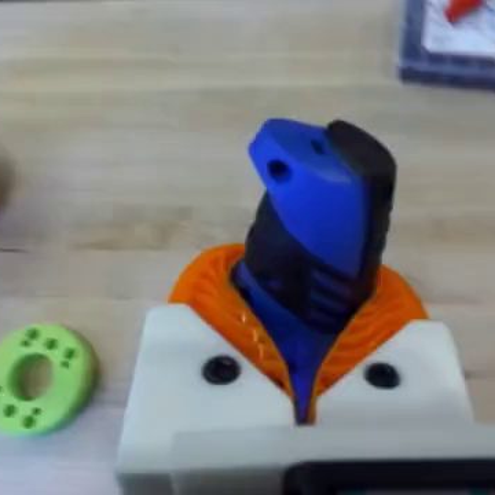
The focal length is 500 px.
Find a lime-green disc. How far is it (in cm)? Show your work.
Location: (18, 414)
Endpoints: (36, 325), (36, 433)
Span in pixels = 433 − 325 = 108 px
Actual span ≈ 8.7 cm
Distance = focal length × actual span ÷ span in pixels = 500 × 8.7 ÷ 108 = 40.3 cm
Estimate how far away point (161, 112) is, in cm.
53.0
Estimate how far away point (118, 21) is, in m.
0.585
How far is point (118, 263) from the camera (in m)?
0.463
